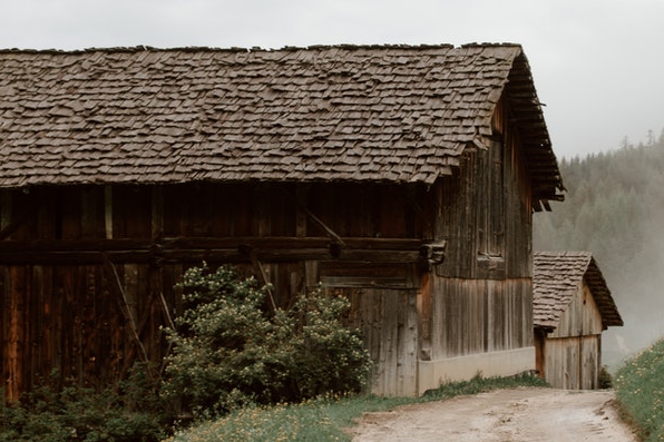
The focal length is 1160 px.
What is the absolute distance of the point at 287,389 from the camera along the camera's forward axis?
78.3 feet

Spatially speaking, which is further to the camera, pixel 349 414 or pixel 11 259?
pixel 11 259

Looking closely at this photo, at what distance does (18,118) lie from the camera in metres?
28.1

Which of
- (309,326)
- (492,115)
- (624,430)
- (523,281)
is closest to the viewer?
(624,430)

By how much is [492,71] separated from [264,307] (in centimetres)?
753

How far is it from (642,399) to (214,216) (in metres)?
10.4

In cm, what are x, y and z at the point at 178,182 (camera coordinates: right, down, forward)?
(-320, -83, 2446)

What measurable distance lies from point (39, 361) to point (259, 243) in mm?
5823

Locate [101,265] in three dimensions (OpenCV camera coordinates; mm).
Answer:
(-5120, 978, 26317)

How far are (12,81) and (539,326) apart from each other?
2018 cm

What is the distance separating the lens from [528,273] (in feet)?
111

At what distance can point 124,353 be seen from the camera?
1024 inches

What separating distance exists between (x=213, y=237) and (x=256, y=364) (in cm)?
372

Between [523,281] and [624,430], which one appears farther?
[523,281]

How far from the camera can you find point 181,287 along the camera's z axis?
2543cm

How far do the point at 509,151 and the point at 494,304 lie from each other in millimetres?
4209

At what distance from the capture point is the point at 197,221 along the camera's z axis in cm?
2586

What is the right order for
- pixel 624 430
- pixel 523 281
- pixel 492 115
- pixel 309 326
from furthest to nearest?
pixel 523 281 → pixel 492 115 → pixel 309 326 → pixel 624 430

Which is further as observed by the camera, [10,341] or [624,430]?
[10,341]

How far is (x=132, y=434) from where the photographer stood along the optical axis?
23.9 metres

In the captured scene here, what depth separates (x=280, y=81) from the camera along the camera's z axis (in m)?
27.8

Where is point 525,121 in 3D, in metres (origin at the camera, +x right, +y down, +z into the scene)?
(5.29, -2.71, 31.33)

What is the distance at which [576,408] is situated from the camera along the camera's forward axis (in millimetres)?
22697
